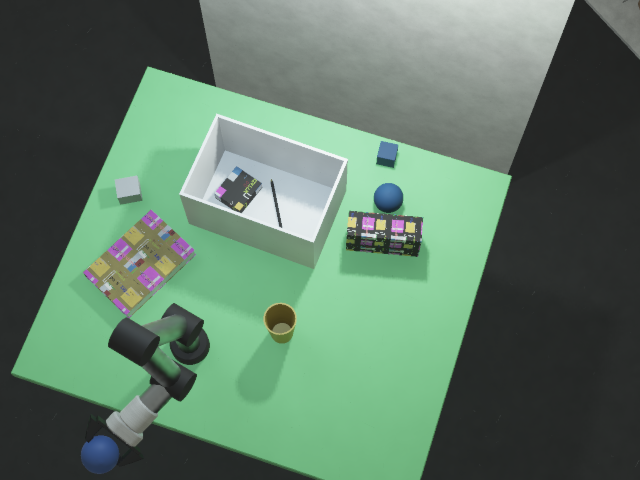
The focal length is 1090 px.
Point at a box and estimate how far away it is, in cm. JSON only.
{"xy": [238, 190], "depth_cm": 241.8}
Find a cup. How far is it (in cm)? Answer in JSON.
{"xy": [280, 322], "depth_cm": 233.6}
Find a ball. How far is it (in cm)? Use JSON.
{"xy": [388, 197], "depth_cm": 237.5}
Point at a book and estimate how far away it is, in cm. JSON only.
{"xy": [139, 263], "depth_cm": 236.1}
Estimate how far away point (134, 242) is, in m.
2.38
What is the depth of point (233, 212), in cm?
225.0
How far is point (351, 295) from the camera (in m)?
2.36
